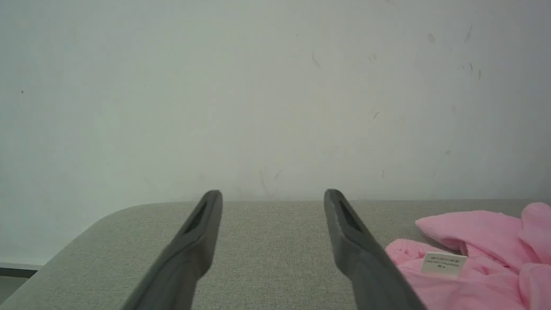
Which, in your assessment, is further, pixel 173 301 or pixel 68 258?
pixel 68 258

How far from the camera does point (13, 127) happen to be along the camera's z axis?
56.5 cm

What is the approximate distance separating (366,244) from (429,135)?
0.512 metres

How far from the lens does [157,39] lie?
47.4 centimetres

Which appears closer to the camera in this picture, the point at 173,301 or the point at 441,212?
the point at 173,301

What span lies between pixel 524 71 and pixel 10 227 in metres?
1.251

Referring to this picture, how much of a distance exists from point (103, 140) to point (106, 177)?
0.311 feet

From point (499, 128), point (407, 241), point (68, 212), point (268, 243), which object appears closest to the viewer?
point (407, 241)

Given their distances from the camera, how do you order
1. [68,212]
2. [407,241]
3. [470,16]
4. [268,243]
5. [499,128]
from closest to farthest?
[407,241] < [268,243] < [470,16] < [499,128] < [68,212]

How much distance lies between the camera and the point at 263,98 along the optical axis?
0.499m

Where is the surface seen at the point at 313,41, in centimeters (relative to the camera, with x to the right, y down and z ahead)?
(6.5, -19.7, 45.3)

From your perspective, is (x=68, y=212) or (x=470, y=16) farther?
(x=68, y=212)

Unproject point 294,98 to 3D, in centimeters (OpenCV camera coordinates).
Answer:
(3.5, -10.7, 49.4)

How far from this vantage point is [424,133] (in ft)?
1.631

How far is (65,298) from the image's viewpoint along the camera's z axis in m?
0.292

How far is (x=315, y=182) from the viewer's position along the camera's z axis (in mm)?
562

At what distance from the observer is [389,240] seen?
1.058 feet

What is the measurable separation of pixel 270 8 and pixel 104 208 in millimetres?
597

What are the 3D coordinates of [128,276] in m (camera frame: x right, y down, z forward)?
(-0.178, 0.147, 0.308)

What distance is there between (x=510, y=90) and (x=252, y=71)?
18.67 inches

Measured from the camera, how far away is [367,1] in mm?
422

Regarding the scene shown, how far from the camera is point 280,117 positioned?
512 millimetres

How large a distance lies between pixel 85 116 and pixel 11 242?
516 mm
